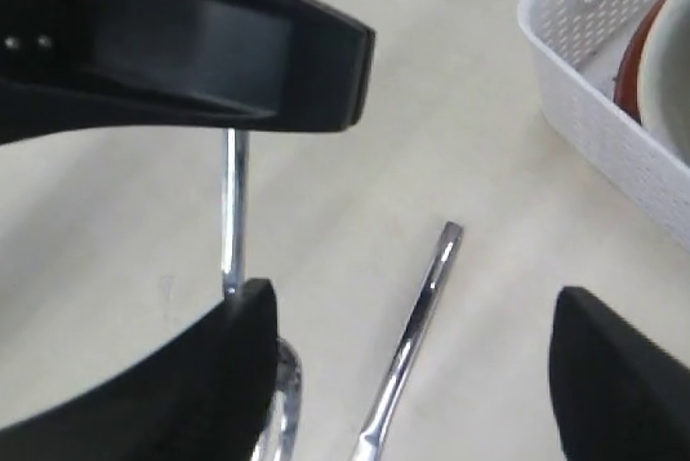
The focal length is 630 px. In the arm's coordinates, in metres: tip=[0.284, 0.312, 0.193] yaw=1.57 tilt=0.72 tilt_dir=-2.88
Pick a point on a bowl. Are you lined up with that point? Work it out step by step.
Bowl: at (671, 52)
Going straight down, the gripper lands at: (487, 371)
Offset right in the picture: about 0.085 m
Offset up in the picture: about 0.125 m
Picture right, in the arm's axes = (cos(yaw), sin(yaw)) = (cos(1.57), sin(1.57)) = (0.001, 1.000)
Picture up, in the arm's axes = (-sin(yaw), cos(yaw)) = (-1.000, 0.001)
Move = offset right * picture right + offset up * picture up = 0.085 * (0.001, 1.000) + 0.125 * (-1.000, 0.001) = (-0.125, 0.085) m
Goal = tip + move = (0.284, 0.312) + (-0.125, 0.085) = (0.159, 0.397) m
Distance to move = sqrt((-0.125)^2 + 0.085^2) = 0.151 m
Lined up (within 0.02 m)? 0.151 >= 0.02, so no
